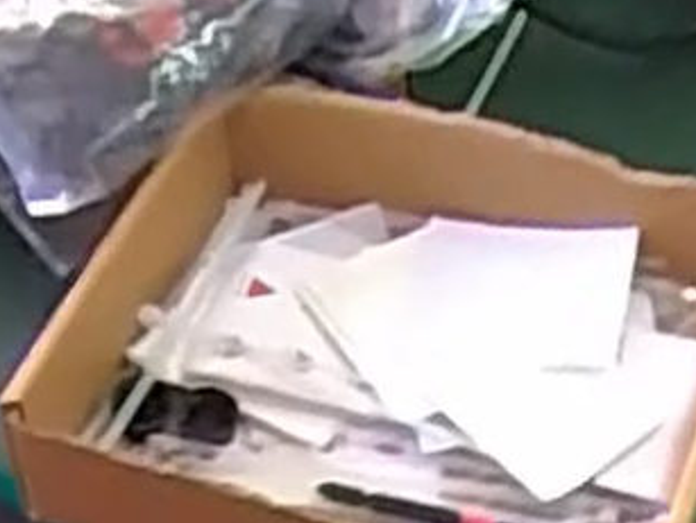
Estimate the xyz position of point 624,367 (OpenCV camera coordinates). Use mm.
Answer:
(94, 36, 603)

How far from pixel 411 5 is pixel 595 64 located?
114 mm

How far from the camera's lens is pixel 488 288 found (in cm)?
64.4

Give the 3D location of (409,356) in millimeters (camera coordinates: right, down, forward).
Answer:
(21, 33, 615)

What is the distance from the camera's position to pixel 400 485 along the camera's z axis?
1.937ft

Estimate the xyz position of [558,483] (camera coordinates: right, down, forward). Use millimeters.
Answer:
(69, 73, 581)

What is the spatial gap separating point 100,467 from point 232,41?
181mm

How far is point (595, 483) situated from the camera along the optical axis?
0.576 m

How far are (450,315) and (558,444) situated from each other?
0.071 m

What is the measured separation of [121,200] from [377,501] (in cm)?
14.3

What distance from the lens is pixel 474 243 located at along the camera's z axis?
2.168 ft

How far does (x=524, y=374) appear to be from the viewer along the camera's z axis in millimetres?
605

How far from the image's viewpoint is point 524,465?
1.926ft

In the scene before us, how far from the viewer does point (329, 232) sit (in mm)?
672

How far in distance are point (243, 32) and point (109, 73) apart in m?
0.051

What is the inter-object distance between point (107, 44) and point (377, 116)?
102mm

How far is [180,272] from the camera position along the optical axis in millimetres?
656

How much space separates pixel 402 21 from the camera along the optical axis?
0.689 meters
